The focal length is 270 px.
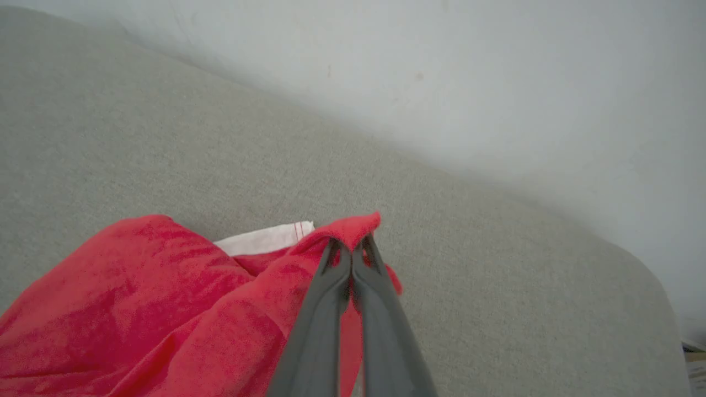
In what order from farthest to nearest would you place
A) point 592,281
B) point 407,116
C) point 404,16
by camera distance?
1. point 407,116
2. point 404,16
3. point 592,281

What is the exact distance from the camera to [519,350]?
0.20 meters

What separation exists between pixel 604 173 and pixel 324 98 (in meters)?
0.42

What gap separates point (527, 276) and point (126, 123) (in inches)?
16.47

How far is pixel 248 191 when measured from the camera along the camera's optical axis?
24.7 centimetres

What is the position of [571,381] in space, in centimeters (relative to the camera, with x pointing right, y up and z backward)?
(16.7, -12.4, -19.6)

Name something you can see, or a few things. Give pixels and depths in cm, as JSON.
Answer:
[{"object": "garment", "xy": [165, 309], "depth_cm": 16.0}]

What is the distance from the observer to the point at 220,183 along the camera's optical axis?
0.25 meters

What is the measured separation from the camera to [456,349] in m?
0.20

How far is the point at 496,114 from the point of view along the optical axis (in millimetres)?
354

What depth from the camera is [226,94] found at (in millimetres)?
319

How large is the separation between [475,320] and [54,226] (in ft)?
1.15

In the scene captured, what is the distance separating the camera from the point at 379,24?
1.042ft

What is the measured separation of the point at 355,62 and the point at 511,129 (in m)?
0.23

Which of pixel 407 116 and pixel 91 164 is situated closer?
pixel 91 164

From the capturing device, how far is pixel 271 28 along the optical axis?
375 mm

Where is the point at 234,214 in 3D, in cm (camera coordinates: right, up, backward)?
(-10.2, 0.4, -23.4)

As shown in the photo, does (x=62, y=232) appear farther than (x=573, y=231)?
No
